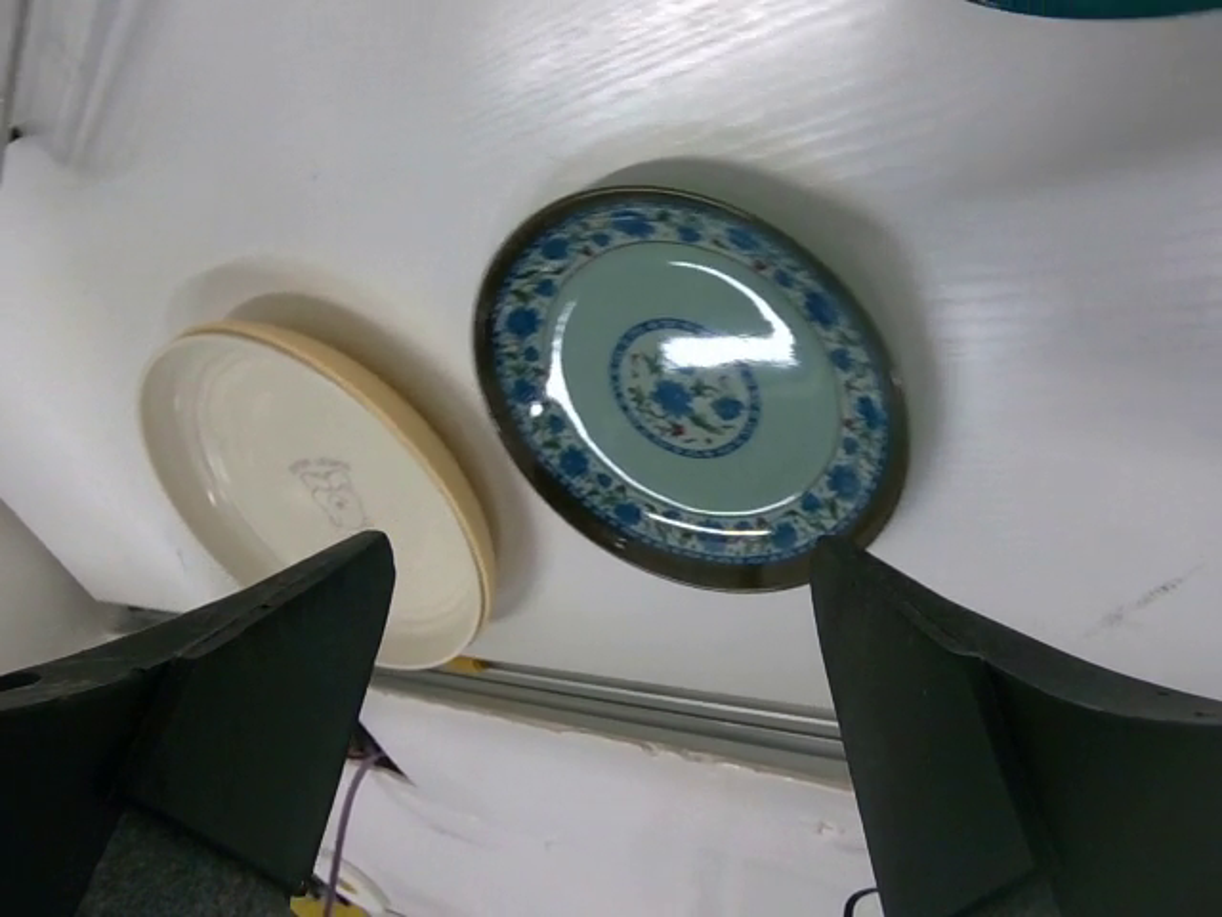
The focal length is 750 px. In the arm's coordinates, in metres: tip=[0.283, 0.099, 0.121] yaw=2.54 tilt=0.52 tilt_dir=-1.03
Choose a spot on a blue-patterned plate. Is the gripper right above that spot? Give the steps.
Blue-patterned plate: at (690, 386)
Spot straight below the gripper: (774, 327)
Gap right in the image ~ -0.026 m
Gap up in the image ~ -0.029 m
Image right, in the arm's axes = (cos(yaw), sin(yaw)) = (cos(2.54), sin(2.54)) = (-0.824, 0.566)
Image up, in the arm's axes = (-sin(yaw), cos(yaw)) = (-0.566, -0.824)
Move = gap right * image right + gap up * image up = -0.026 * (-0.824, 0.566) + (-0.029) * (-0.566, -0.824) = (0.038, 0.009) m
Goal = tip + move = (0.283, 0.099) + (0.038, 0.009) = (0.321, 0.108) m
Distance to move = sqrt(0.038**2 + 0.009**2) = 0.039 m
Lined up (within 0.02 m)? 0.039 >= 0.02, so no
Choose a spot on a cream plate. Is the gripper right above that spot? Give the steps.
Cream plate: at (287, 449)
Spot straight below the gripper: (774, 327)
Gap right in the image ~ -0.227 m
Gap up in the image ~ -0.115 m
Image right, in the arm's axes = (cos(yaw), sin(yaw)) = (cos(2.54), sin(2.54)) = (-0.824, 0.566)
Image up, in the arm's axes = (-sin(yaw), cos(yaw)) = (-0.566, -0.824)
Move = gap right * image right + gap up * image up = -0.227 * (-0.824, 0.566) + (-0.115) * (-0.566, -0.824) = (0.252, -0.034) m
Goal = tip + move = (0.283, 0.099) + (0.252, -0.034) = (0.535, 0.065) m
Distance to move = sqrt(0.252**2 + (-0.034)**2) = 0.254 m
Lined up (within 0.02 m)? 0.254 >= 0.02, so no
